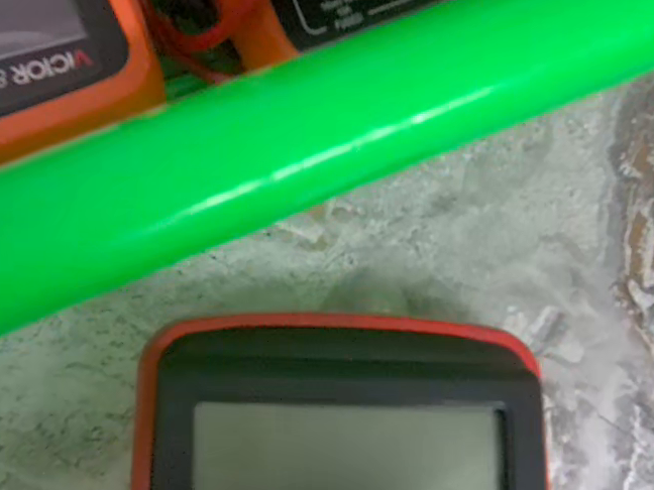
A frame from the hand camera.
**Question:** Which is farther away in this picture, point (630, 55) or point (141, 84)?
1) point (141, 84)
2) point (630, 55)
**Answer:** 1

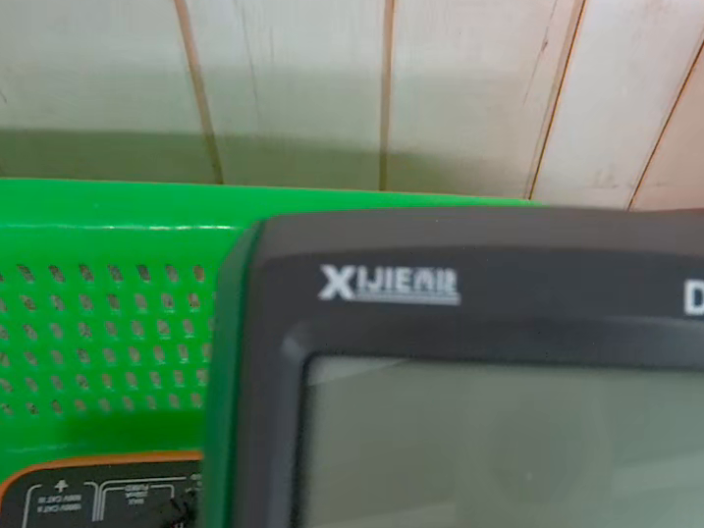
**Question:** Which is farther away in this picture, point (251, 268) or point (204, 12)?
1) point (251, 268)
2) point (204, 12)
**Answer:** 2

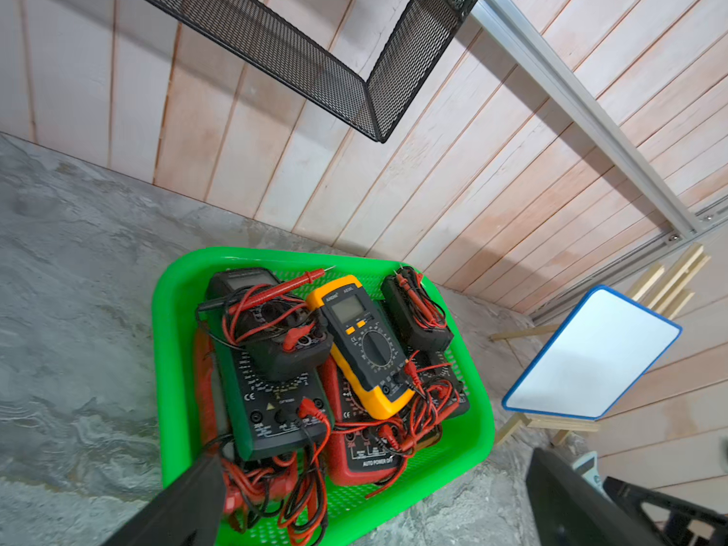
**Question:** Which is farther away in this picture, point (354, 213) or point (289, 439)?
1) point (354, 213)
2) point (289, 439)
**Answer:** 1

